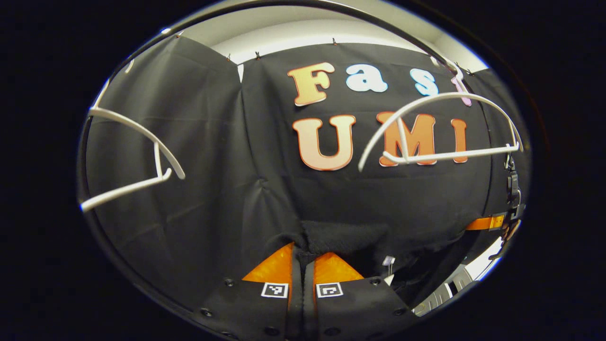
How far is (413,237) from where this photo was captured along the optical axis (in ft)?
2.126

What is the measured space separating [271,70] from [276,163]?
2.352ft

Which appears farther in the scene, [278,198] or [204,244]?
[278,198]

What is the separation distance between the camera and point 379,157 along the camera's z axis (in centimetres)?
69.8

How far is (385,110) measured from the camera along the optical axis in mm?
647

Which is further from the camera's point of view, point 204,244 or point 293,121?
point 293,121

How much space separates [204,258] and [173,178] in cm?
40.8

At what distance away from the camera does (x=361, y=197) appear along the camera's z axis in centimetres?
75.9

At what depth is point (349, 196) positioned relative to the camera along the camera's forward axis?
781 mm

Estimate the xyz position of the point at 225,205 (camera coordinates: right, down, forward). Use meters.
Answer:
(-0.361, 0.178, 0.633)

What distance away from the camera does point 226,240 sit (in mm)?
594

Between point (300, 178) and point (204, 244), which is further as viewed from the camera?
point (300, 178)

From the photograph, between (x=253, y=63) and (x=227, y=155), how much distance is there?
2.611 ft

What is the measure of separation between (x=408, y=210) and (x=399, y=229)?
5.83 inches

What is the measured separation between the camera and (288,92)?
2.553 ft

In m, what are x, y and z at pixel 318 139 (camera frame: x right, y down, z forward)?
(0.086, -0.193, 0.784)

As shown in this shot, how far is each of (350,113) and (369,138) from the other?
0.175m

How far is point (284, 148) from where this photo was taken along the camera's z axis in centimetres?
86.1

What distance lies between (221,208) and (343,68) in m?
1.080

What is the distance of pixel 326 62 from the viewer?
0.686m

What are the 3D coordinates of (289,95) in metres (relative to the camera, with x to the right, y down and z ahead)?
(-0.075, -0.508, 0.780)
